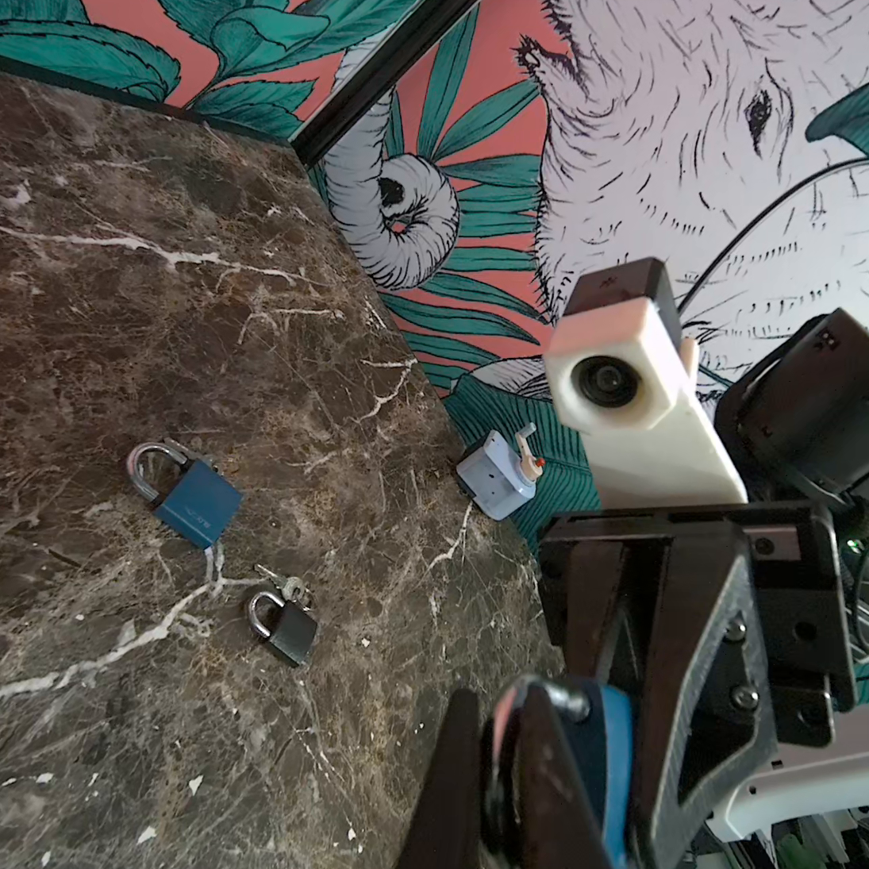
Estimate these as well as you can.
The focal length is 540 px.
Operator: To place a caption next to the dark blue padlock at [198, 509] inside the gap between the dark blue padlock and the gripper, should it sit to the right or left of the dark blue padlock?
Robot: Right
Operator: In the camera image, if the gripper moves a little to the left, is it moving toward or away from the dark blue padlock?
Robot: Toward
